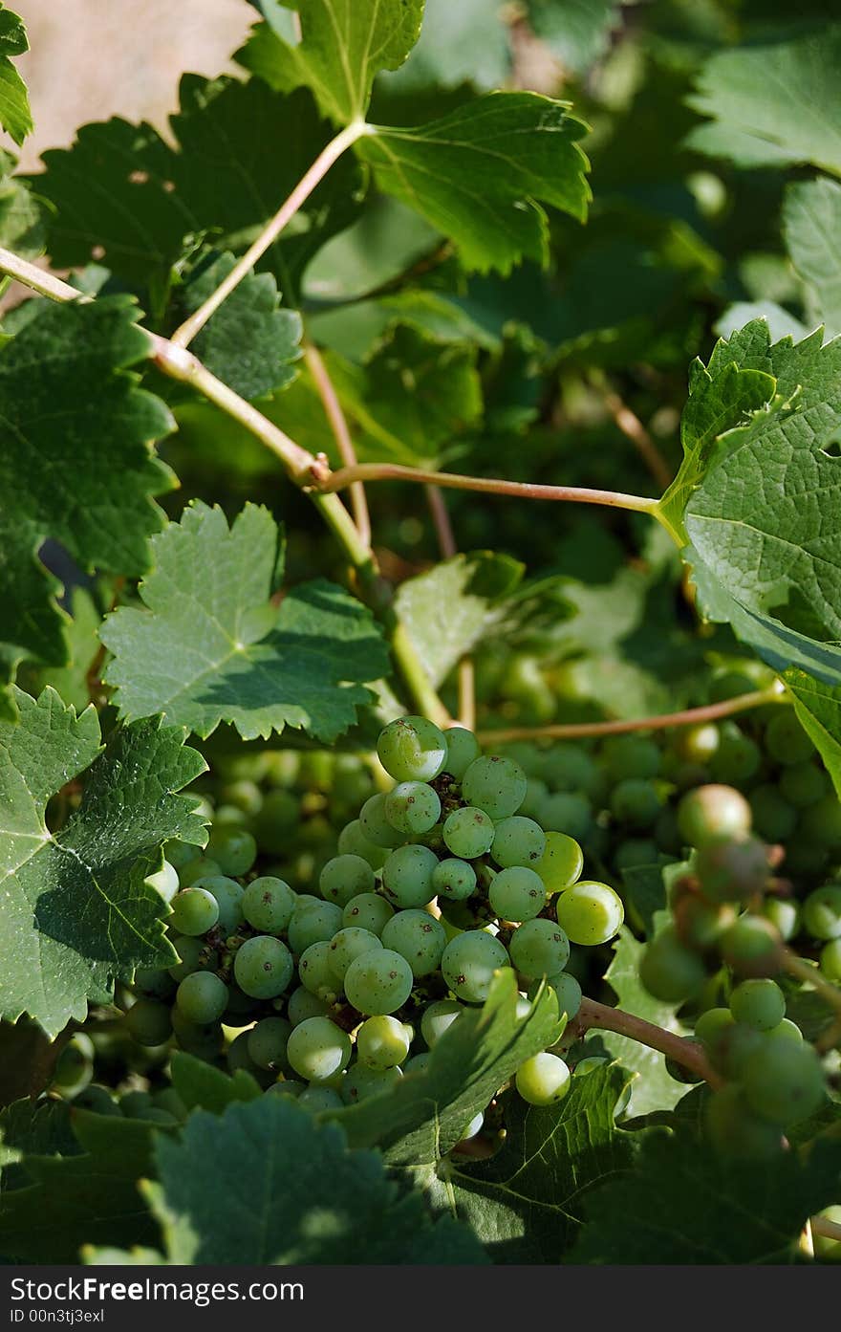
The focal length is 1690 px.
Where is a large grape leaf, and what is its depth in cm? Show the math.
Location: (291, 1195)
Opposite edges: (159, 1166), (481, 1246)
Apparent size = √((481 - 159)² + (1246 - 1166)²) = 332 px
Actual size ≈ 6.4 cm
Depth = focal length × actual size / apparent size = 1690 × 6.4 / 332 = 32.6 cm
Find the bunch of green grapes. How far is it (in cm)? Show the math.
Location: (376, 932)
Opposite edges: (128, 1029), (579, 849)
Apparent size = √((579 - 128)² + (1029 - 849)²) = 486 px
Actual size ≈ 10.8 cm
Depth = focal length × actual size / apparent size = 1690 × 10.8 / 486 = 37.6 cm
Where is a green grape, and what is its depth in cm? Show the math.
Location: (784, 1081)
Opposite edges: (769, 1040), (796, 1123)
Apparent size = √((796 - 769)² + (1123 - 1040)²) = 87 px
Actual size ≈ 1.6 cm
Depth = focal length × actual size / apparent size = 1690 × 1.6 / 87 = 31.1 cm
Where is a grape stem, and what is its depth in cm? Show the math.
Location: (639, 721)
Opposite edges: (479, 742), (783, 700)
Apparent size = √((783 - 479)² + (742 - 700)²) = 307 px
Actual size ≈ 8.5 cm
Depth = focal length × actual size / apparent size = 1690 × 8.5 / 307 = 46.8 cm
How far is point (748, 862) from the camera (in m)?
0.298
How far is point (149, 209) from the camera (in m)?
0.483
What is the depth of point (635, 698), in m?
0.548
